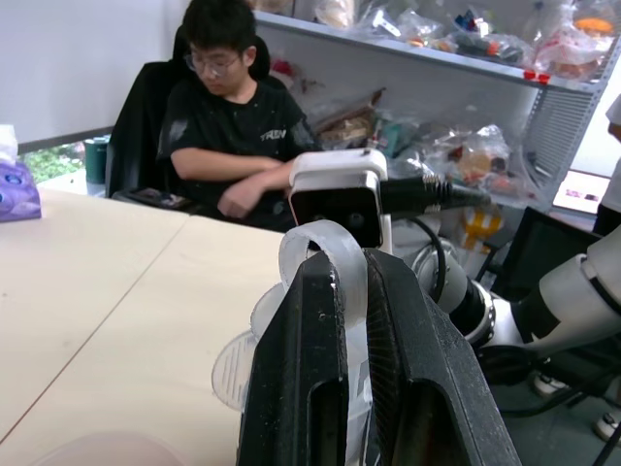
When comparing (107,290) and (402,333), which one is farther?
(107,290)

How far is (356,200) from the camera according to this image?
0.177m

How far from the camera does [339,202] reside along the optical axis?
0.180m

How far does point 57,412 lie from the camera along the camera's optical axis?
30.9 centimetres

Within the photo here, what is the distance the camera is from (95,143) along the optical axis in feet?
4.229

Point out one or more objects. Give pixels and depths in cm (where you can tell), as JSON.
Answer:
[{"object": "seated person", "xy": [229, 125], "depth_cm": 109.2}, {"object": "clear plunger ring", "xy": [353, 282]}]

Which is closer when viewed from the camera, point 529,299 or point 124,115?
point 529,299

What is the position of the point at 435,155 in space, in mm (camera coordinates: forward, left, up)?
(1565, -500, 322)

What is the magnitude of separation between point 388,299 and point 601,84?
66.65 inches

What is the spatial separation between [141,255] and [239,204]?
1.726 feet

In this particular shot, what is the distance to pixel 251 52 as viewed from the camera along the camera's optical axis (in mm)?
996

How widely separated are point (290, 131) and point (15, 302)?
897 millimetres

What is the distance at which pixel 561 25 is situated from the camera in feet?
4.449

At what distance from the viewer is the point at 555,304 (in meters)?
0.313

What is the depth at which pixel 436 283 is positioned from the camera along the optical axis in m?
0.277

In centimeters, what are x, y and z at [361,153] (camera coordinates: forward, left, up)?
(18.3, -2.3, 3.9)

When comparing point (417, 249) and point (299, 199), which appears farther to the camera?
point (417, 249)

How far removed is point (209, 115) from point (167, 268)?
671mm
